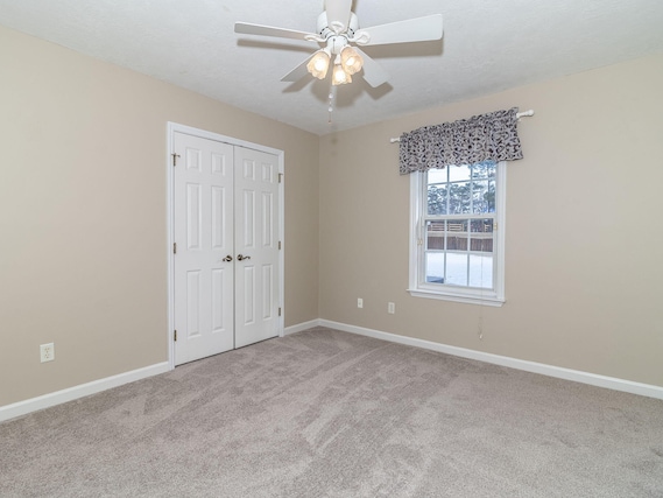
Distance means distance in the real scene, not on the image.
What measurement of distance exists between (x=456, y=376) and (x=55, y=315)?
318cm

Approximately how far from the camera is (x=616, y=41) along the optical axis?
2498 millimetres

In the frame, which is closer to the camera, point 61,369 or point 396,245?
point 61,369

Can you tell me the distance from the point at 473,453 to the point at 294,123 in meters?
3.61

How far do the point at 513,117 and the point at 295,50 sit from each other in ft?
6.54

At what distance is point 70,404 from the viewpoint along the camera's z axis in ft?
8.09

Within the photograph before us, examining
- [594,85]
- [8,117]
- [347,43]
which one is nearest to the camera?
[347,43]

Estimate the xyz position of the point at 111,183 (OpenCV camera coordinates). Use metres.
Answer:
(-1.75, -0.52, 2.75)

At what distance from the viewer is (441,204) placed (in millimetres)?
3768

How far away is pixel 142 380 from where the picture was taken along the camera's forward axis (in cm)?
290

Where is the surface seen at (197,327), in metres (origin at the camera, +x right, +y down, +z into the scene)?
(-1.29, 0.75, 3.37)

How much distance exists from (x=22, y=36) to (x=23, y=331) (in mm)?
1978

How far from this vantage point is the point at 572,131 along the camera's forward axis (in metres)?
3.01

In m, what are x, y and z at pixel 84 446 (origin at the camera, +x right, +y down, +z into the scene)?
(-1.42, 1.13, 1.98)

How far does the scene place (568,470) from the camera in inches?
74.1

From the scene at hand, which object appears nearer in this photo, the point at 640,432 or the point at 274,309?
the point at 640,432

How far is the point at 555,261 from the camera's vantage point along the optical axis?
3113 millimetres

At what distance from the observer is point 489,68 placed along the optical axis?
285 cm

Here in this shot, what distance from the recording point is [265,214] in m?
4.02

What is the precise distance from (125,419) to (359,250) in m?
2.91

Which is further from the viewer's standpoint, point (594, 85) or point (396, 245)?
point (396, 245)

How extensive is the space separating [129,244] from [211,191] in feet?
2.98

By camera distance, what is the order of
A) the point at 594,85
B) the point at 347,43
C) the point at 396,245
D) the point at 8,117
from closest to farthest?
the point at 347,43 → the point at 8,117 → the point at 594,85 → the point at 396,245
